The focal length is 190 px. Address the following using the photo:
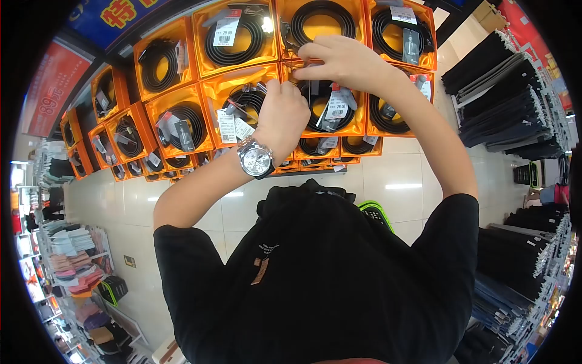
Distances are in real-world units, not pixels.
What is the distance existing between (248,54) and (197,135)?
0.658 feet

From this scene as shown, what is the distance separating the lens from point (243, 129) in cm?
34.3

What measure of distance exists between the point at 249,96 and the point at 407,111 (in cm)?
26.6

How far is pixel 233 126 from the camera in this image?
1.103 feet

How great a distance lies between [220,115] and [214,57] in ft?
0.389

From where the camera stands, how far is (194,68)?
258 millimetres

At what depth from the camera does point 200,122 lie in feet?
1.093

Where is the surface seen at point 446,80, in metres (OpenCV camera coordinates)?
(1.701, -1.254, 1.339)

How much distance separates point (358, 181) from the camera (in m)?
1.501

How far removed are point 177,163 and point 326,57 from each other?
67.5 centimetres

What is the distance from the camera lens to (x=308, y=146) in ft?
1.992

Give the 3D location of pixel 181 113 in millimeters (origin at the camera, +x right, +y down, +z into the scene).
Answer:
(-249, -162, 318)

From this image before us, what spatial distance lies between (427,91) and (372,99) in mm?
121

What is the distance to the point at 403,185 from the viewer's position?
1441mm

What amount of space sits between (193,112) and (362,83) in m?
0.325

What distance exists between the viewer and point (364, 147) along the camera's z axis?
1.922ft

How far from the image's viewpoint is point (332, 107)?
0.968 feet

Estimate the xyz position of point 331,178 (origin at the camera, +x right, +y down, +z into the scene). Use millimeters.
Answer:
(279, -90, 1532)
